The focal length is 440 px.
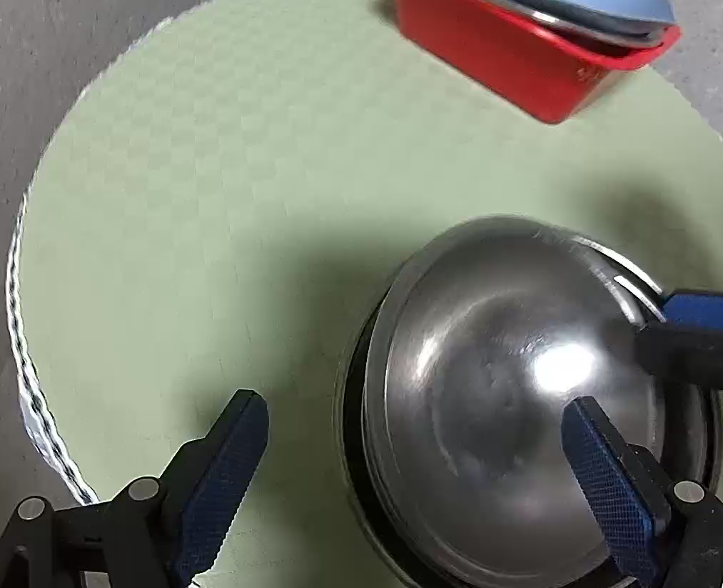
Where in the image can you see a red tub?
(504,46)

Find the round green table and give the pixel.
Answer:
(240, 182)

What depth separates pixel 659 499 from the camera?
60 millimetres

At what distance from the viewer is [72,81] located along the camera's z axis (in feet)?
2.388

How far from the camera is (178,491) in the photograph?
0.071 metres

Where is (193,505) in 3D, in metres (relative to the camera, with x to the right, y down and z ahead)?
(-0.031, 0.038, 0.069)

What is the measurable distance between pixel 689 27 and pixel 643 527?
100.8 cm

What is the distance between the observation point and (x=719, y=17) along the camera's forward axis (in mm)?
535

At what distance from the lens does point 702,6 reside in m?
0.541

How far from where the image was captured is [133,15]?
0.779 m

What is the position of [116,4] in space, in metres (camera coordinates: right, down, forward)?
(-0.572, -0.626, 0.716)

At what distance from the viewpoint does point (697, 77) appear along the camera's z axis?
2.194 feet

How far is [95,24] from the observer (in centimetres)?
70.0

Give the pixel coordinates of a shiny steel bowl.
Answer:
(504, 404)
